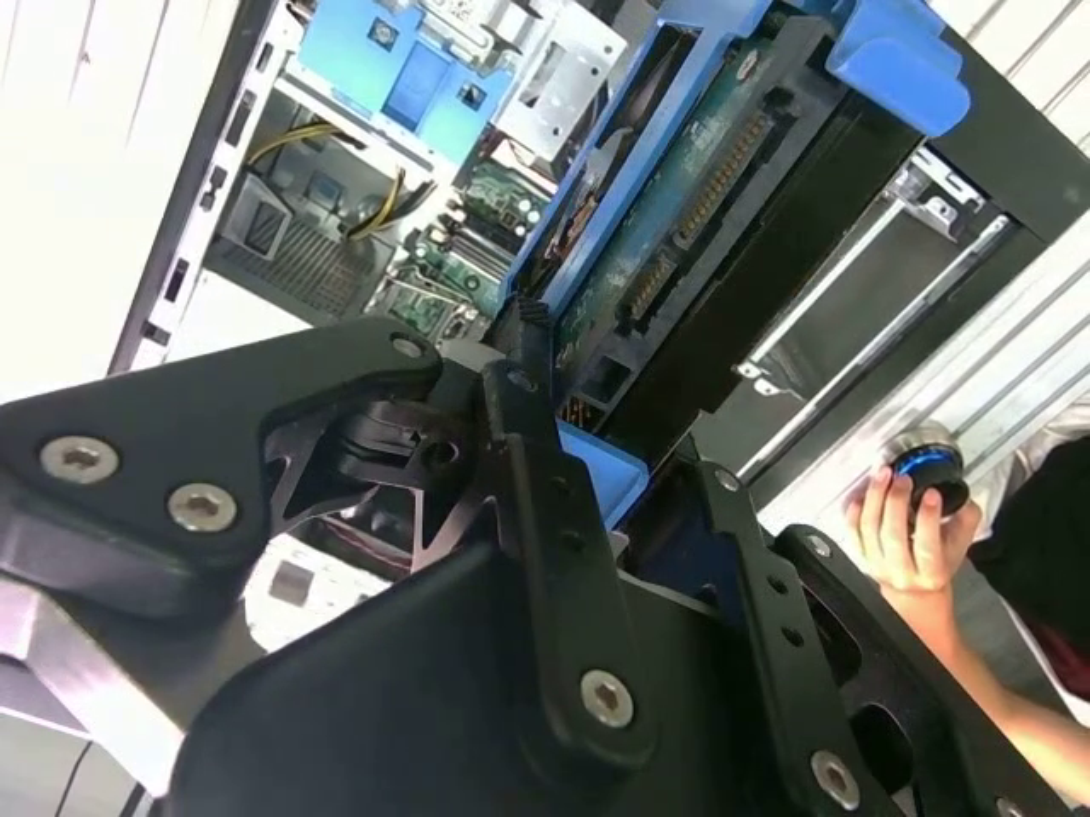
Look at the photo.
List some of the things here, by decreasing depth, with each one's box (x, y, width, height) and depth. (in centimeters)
green circuit board: [387, 289, 64, 48]; 50.7 cm
green circuit board: [417, 242, 82, 76]; 49.1 cm
green circuit board: [463, 160, 85, 71]; 46.0 cm
blue drive bracket: [298, 0, 215, 165]; 28.3 cm
blue drive bracket: [502, 0, 270, 315]; 12.8 cm
blue drive bracket: [557, 422, 92, 107]; 12.4 cm
green circuit board: [554, 41, 218, 330]; 11.9 cm
blue drive bracket: [794, 0, 177, 138]; 9.3 cm

